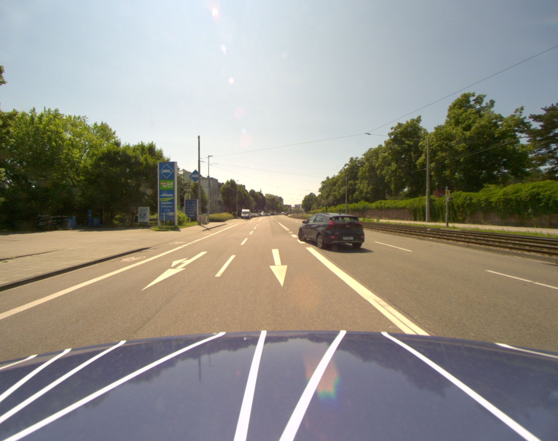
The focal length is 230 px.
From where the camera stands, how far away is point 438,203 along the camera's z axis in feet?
94.7

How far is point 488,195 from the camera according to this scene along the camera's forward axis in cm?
2269

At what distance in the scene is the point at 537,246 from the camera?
12118mm

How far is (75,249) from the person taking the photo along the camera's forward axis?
10.7 metres

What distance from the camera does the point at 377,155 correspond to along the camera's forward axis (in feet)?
167

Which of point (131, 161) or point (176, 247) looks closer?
point (176, 247)

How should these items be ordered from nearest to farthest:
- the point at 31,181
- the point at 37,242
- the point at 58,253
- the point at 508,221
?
the point at 58,253 → the point at 37,242 → the point at 508,221 → the point at 31,181

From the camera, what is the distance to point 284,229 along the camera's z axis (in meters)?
23.1

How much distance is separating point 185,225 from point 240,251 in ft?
60.3

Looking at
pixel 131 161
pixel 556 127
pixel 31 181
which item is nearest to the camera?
pixel 131 161

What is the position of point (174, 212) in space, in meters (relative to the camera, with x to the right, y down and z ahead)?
(-10.98, -0.83, 23.65)

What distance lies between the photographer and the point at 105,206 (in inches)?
1073

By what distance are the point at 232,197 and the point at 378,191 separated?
115 feet

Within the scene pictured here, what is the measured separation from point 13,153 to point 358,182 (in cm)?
5663

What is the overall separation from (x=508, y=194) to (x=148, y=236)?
2914 centimetres

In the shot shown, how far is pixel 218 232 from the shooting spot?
67.7 feet

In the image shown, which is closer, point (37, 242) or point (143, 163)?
point (37, 242)

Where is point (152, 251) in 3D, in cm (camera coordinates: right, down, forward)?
(-645, 157, 1152)

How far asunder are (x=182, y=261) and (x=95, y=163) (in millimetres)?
24924

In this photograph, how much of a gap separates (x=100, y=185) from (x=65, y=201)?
6.68 m

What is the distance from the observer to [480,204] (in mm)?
23327

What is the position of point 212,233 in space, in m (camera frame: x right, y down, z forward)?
(-5.97, 1.11, 20.44)

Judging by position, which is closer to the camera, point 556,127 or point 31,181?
point 31,181
